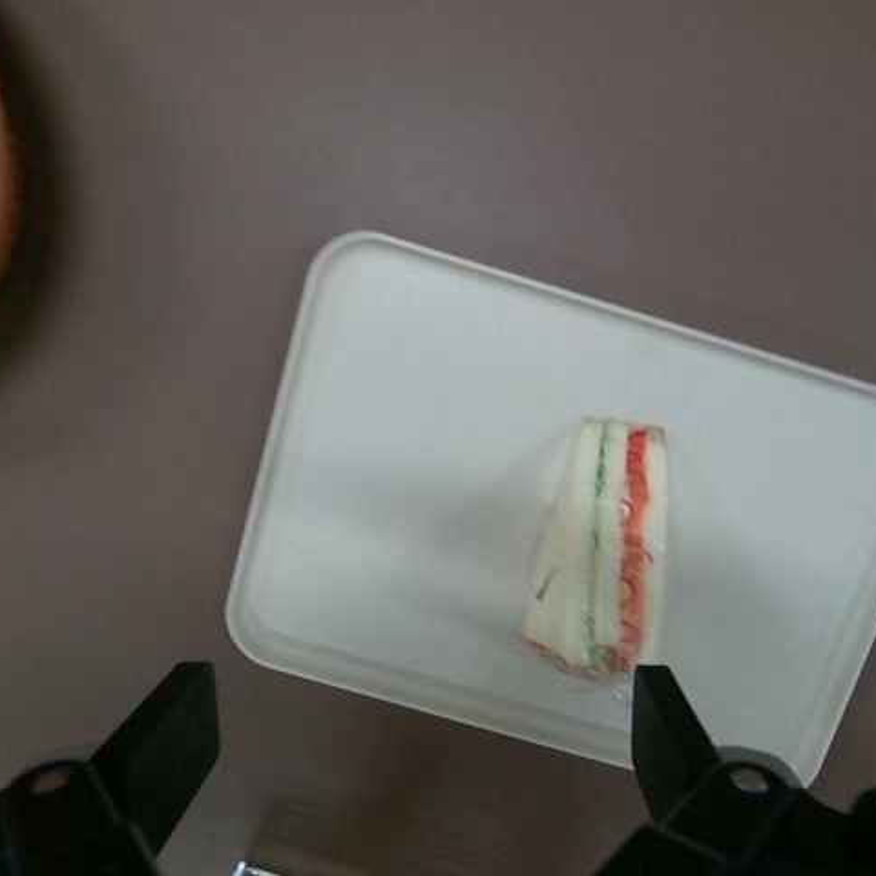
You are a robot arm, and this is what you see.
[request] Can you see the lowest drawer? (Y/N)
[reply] N
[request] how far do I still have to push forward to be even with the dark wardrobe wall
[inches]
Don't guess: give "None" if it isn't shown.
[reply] None
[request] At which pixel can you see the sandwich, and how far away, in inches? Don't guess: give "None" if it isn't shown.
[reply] x=606, y=550, 14.5 inches
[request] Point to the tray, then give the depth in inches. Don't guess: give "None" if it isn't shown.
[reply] x=407, y=475, 16.4 inches
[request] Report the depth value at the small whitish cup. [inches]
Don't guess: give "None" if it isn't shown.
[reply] None
